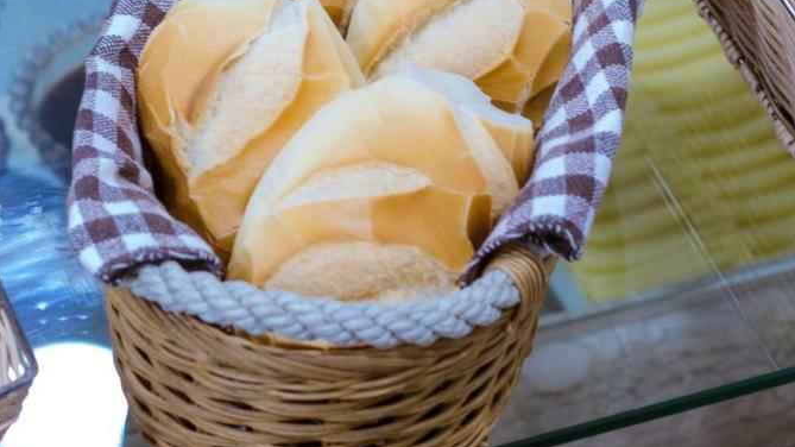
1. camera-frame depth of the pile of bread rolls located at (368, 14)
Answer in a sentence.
The camera depth at the pile of bread rolls located at (368, 14) is 40.4 inches.
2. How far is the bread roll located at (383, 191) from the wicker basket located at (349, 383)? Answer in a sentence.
Measured point to point, the bread roll located at (383, 191) and the wicker basket located at (349, 383) are 2.8 inches apart.
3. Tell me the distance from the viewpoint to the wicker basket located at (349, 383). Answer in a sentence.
The camera sees the wicker basket located at (349, 383) at a depth of 36.3 inches.
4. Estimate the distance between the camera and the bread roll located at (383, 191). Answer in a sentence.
Relative to the camera, the bread roll located at (383, 191) sits at a depth of 37.0 inches.
